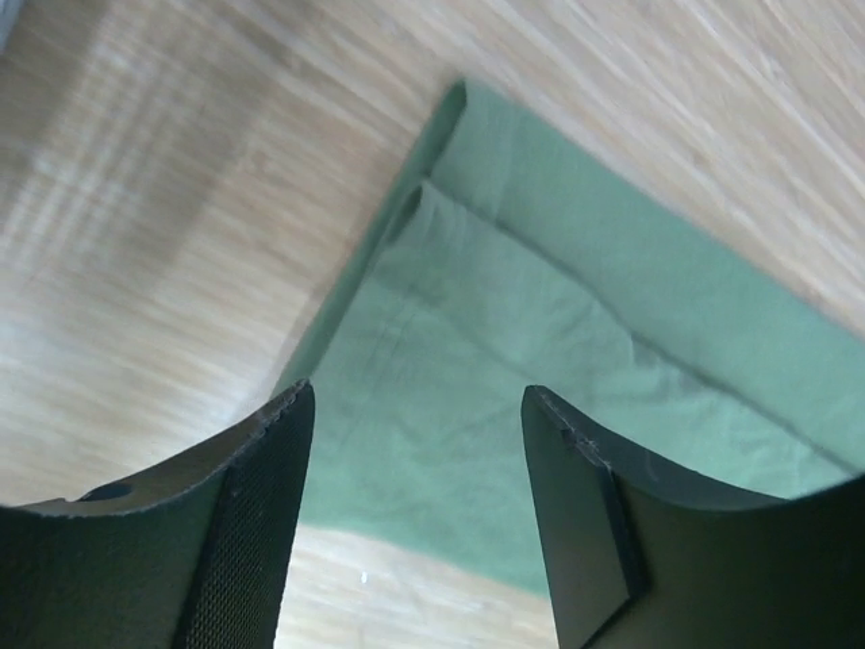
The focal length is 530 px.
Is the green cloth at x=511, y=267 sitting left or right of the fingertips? right
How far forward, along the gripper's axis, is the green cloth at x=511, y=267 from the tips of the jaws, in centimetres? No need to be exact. Around 7 cm to go.
